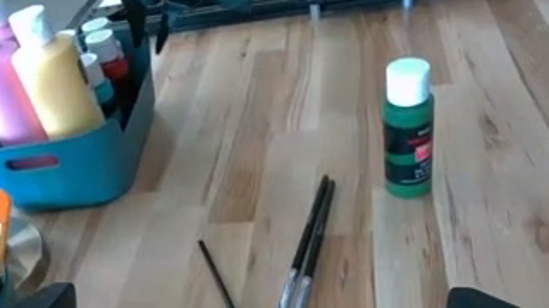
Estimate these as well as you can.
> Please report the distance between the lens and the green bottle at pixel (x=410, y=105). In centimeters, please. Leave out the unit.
36.3
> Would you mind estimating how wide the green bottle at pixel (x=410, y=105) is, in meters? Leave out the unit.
0.032
